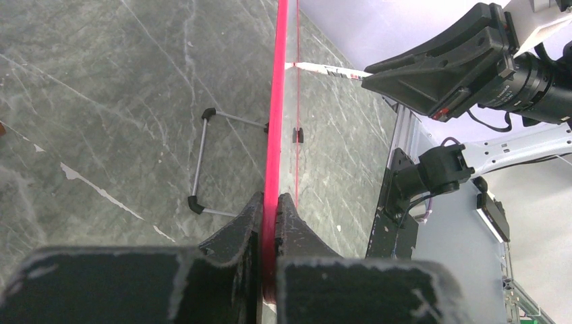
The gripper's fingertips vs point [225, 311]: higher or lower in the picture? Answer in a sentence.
The gripper's fingertips are higher in the picture.

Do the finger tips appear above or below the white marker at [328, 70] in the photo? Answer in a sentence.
In the photo, the finger tips are below the white marker at [328, 70].

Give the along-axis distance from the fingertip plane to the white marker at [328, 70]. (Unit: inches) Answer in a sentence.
Moving straight along its axis, the tool tip reaches the level of the white marker at [328, 70] after 7.8 inches.

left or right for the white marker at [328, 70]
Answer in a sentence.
Relative to my fingers, the white marker at [328, 70] is on my right.

